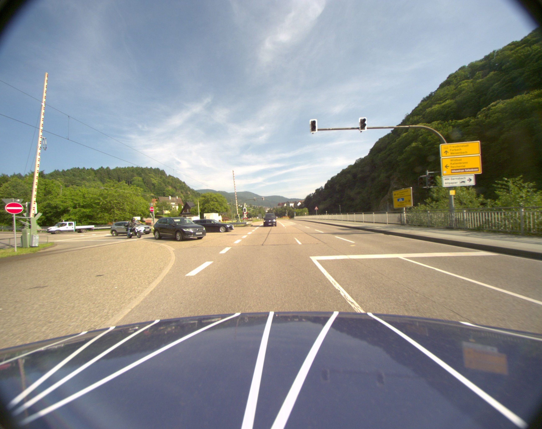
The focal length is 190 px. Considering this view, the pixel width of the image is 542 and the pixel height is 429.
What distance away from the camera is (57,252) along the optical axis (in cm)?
1052

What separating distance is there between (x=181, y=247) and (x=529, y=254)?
47.5ft

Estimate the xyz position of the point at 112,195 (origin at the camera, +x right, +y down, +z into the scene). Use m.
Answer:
(-36.13, -4.82, 43.12)

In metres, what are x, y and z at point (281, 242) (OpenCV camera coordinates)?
(0.64, 1.78, 13.19)

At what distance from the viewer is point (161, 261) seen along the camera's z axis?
7335mm

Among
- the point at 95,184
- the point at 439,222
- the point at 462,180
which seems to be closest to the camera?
the point at 462,180

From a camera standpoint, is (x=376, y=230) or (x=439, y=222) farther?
(x=376, y=230)

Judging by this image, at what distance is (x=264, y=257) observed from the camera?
25.2 ft

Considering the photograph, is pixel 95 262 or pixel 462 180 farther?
pixel 462 180

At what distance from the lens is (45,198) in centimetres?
4747

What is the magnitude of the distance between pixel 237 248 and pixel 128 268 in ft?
15.4

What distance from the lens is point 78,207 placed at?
150 feet

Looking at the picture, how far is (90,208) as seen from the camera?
4926 centimetres

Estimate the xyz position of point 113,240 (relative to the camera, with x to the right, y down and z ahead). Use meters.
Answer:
(-14.20, 2.14, 16.99)

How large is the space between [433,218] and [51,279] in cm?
1876

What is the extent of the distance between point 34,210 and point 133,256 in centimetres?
991

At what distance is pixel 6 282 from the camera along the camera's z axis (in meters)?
5.29

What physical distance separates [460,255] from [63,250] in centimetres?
2039

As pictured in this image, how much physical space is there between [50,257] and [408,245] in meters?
17.2

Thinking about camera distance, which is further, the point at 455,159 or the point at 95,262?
the point at 455,159

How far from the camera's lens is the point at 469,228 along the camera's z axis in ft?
35.6

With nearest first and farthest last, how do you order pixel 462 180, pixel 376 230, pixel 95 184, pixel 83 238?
pixel 462 180 < pixel 376 230 < pixel 83 238 < pixel 95 184

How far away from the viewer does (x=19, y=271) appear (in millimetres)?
6399
